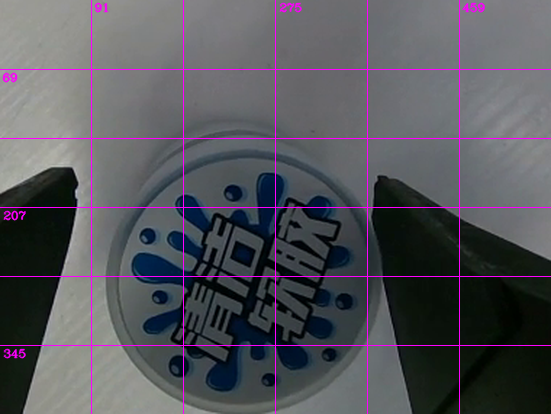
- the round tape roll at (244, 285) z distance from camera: 13 centimeters
